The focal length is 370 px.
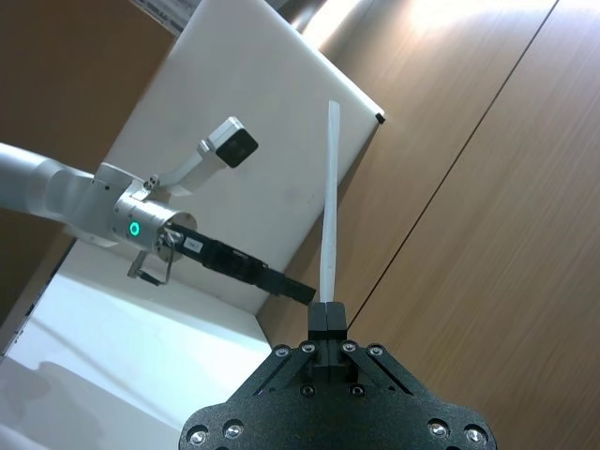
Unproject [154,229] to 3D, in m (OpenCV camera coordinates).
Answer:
(-0.146, 0.004, 0.364)

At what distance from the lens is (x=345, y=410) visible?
10.4 cm

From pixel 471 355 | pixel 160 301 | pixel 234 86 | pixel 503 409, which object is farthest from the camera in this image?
pixel 234 86

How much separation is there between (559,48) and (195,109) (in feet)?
2.266

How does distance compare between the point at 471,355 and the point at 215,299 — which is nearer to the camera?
the point at 471,355

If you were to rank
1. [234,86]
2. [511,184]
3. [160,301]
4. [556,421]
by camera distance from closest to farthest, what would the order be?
[556,421]
[511,184]
[160,301]
[234,86]

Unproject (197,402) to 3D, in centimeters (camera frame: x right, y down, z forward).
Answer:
(-15.3, 26.0, 53.7)

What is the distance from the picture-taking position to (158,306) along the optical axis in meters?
0.728

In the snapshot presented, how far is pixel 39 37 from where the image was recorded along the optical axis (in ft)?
2.107

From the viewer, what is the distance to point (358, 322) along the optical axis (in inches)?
28.07

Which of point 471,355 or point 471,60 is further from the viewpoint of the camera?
point 471,60

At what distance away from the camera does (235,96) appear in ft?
2.715

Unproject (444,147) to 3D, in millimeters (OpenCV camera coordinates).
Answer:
(282, -153, 723)

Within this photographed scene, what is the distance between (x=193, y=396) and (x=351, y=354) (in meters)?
0.485

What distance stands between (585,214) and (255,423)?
52.9 cm

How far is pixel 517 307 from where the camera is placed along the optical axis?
487mm

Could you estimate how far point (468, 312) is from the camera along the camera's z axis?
542 mm

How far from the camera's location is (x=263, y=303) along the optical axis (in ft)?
3.177

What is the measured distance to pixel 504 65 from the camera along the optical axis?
68.4 centimetres

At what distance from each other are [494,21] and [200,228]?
78.4cm

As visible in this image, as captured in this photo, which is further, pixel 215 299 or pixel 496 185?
pixel 215 299

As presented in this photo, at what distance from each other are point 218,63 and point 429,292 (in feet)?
2.082

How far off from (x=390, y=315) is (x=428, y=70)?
0.594 meters
